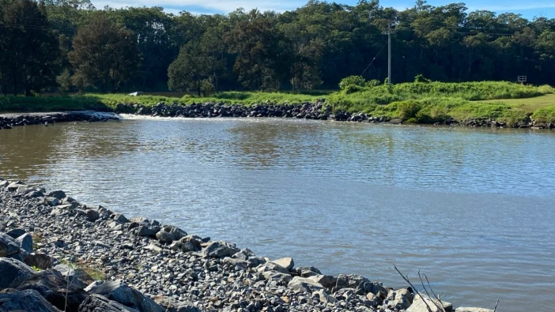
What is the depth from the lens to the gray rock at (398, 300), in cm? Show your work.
Opposite edges: (384, 301), (412, 301)
Actual span parallel to the image plane ≈ 37.0 cm
Span in pixels = 412 − 384 = 28 px
Focal length ≈ 600 px
Distance from the camera = focal length × actual span ÷ span in pixels = 600 × 37.0 ÷ 28 = 792.9 cm
